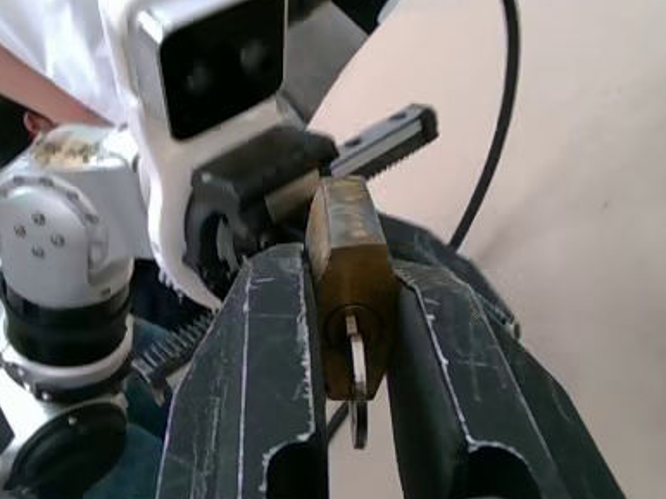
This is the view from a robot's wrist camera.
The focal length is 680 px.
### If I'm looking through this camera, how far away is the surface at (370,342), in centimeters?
9.1

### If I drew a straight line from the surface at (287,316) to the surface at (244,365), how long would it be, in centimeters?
1.0

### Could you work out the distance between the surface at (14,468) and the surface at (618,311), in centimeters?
28.1

